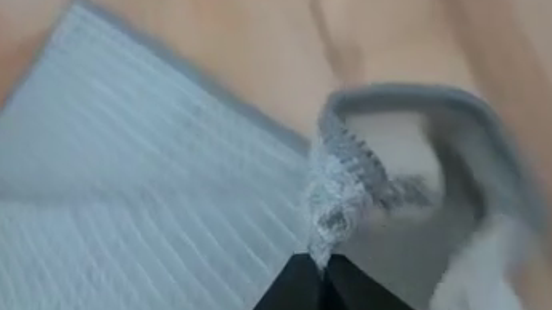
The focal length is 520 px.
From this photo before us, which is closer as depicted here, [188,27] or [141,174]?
[141,174]

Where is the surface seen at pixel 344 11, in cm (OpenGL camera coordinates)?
(2.9, 5.9, -22.1)

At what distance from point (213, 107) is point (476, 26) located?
11.0cm

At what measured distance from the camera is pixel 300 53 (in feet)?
0.728

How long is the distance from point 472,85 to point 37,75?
0.223 meters

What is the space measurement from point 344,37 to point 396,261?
9.9 cm

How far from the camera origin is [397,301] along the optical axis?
0.264 feet

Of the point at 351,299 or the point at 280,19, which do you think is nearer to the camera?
the point at 351,299

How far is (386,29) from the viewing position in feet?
0.689

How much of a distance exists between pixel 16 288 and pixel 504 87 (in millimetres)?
218

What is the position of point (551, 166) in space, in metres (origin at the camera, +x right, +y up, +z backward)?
(0.089, -0.004, -0.167)

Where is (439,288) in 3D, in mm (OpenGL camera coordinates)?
(50, -41, -157)

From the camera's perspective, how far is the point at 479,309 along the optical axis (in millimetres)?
155

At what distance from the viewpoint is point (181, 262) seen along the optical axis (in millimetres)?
205

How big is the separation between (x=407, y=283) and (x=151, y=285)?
0.104 m

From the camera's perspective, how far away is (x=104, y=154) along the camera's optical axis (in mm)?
242

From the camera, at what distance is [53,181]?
24.8cm

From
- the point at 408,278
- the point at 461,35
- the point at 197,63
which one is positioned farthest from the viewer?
the point at 197,63

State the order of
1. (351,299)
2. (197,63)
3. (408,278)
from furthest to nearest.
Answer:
1. (197,63)
2. (408,278)
3. (351,299)

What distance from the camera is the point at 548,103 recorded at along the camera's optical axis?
0.175 meters

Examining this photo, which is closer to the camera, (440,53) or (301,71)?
(440,53)

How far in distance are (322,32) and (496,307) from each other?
0.128 meters

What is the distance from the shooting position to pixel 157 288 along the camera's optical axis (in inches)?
8.04
